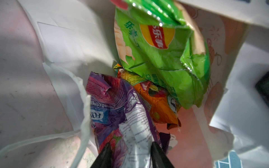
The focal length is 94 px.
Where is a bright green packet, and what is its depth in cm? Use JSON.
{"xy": [160, 58], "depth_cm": 10.7}
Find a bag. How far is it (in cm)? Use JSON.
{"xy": [65, 43], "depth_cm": 10.9}
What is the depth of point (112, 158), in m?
0.077
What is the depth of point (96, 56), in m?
0.145
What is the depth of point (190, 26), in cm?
7.2
